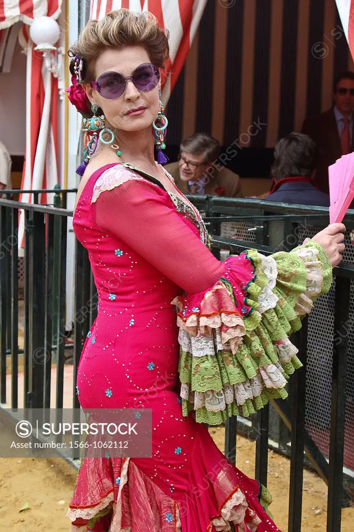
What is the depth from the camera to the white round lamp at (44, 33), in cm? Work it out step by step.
Opposite edges: (44, 16), (44, 49)
True span across the view ≈ 28.7 cm
Span in the image = 49 - 16 = 33 px
Focal length ≈ 620 px
Depth = focal length × true span / span in the image = 620 × 28.7 / 33 = 539.2 cm
